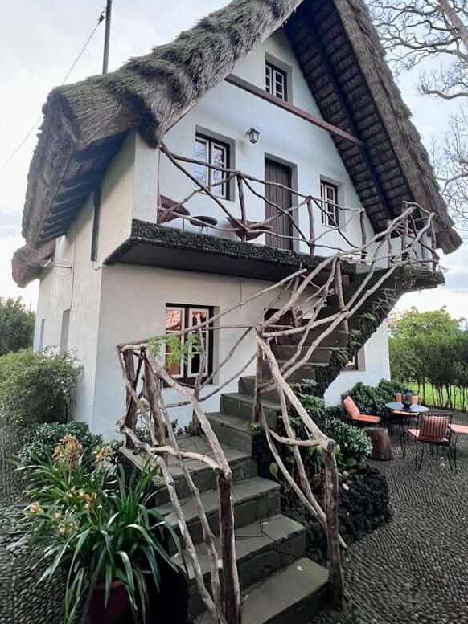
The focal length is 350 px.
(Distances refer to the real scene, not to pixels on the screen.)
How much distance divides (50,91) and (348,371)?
742 centimetres

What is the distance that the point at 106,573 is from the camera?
229 centimetres

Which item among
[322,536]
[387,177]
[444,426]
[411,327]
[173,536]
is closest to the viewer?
[173,536]

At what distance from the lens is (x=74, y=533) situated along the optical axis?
8.13 feet

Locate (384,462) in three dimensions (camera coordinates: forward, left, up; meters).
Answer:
(5.89, -2.47, -2.43)

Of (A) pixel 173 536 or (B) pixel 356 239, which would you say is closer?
(A) pixel 173 536

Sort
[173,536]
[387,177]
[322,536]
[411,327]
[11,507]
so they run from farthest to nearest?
[411,327], [387,177], [11,507], [322,536], [173,536]

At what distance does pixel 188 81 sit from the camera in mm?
3877

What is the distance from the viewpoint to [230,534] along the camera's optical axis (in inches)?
74.6

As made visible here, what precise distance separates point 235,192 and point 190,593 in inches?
223

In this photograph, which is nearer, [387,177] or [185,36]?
[185,36]

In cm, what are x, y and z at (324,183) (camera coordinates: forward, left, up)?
(807, -217, 312)

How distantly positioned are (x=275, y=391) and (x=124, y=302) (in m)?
2.55

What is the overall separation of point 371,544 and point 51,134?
5.85m

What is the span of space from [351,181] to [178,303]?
18.3ft

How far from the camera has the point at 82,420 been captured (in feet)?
17.2

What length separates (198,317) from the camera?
6143mm

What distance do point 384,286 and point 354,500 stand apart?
2983 millimetres

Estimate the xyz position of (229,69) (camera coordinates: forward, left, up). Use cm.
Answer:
(448, 6, 334)

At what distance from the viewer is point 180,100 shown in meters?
3.95

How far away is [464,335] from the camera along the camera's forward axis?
9.20m

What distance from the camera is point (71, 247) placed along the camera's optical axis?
7.23 meters

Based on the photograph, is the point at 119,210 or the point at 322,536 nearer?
the point at 322,536
